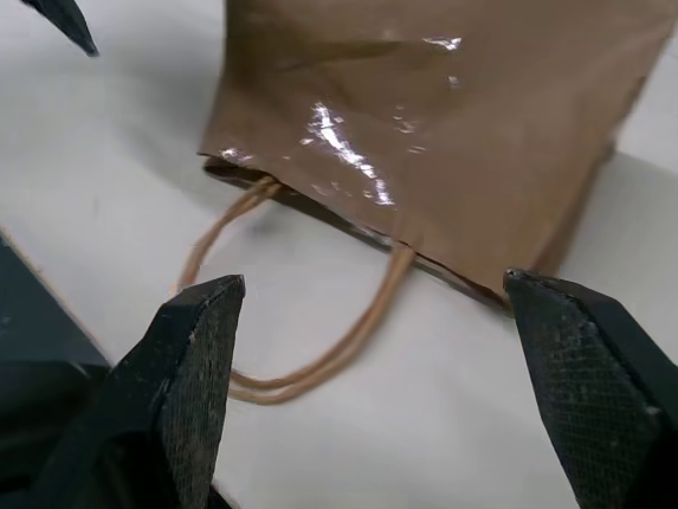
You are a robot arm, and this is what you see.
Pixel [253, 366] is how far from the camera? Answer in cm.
18 cm
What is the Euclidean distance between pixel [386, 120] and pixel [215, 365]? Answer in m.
0.17 m
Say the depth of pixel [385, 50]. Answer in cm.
21 cm
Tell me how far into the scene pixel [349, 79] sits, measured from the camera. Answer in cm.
22 cm
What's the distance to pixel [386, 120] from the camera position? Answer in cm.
22 cm
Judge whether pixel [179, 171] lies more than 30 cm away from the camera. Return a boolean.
False
